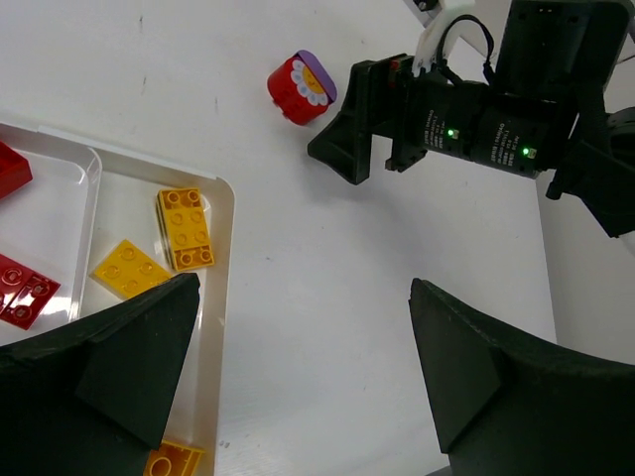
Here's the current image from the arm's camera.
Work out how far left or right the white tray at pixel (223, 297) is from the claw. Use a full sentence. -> To line the gripper up with the white tray at pixel (223, 297), it needs to move 0.065m to the left.
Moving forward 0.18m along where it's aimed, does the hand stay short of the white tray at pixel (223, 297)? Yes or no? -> No
